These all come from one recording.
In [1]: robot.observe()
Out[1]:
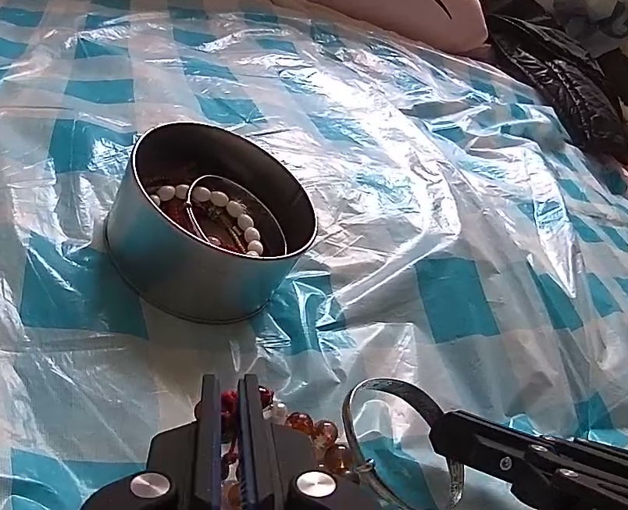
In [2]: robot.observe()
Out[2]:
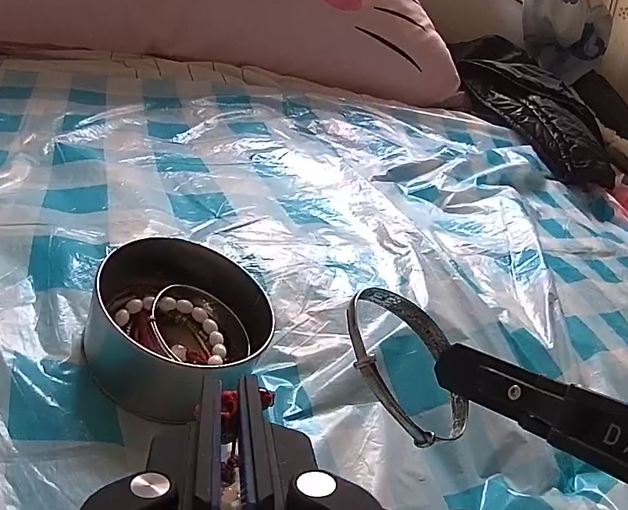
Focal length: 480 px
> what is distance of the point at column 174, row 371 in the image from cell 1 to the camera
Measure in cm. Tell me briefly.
Roughly 18.9 centimetres.
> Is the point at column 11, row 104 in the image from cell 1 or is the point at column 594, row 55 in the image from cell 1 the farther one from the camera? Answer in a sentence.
The point at column 594, row 55 in the image from cell 1 is further.
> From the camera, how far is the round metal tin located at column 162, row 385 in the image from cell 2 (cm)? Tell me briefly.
Maybe 21.4 centimetres.
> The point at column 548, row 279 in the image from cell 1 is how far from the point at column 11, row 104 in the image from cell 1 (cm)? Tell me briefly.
41.9 centimetres or so.
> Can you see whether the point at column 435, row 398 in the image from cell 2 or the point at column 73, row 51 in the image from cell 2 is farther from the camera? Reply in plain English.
Looks like the point at column 73, row 51 in the image from cell 2.
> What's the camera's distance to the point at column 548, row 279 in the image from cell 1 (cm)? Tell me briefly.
Approximately 35.4 centimetres.
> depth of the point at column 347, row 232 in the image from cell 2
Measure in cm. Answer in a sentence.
The point at column 347, row 232 in the image from cell 2 sits about 44.4 centimetres away.
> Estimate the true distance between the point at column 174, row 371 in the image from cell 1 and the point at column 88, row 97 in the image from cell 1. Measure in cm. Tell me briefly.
About 24.9 centimetres apart.
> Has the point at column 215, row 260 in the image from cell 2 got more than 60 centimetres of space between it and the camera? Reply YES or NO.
NO
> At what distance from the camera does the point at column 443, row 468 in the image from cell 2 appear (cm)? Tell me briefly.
Approximately 25.6 centimetres.
